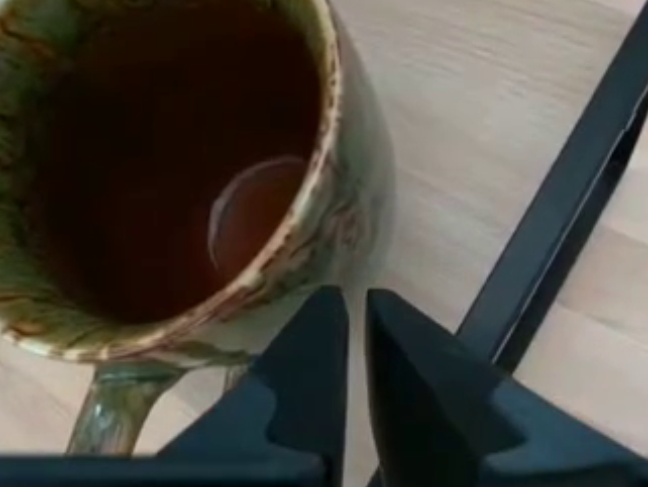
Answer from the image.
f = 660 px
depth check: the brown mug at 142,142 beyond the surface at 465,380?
yes

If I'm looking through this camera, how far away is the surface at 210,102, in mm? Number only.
198

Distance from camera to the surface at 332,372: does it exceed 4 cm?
yes

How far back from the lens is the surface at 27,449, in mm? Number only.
412

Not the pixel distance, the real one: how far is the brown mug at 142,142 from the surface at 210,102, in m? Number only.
0.024

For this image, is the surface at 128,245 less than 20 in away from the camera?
yes

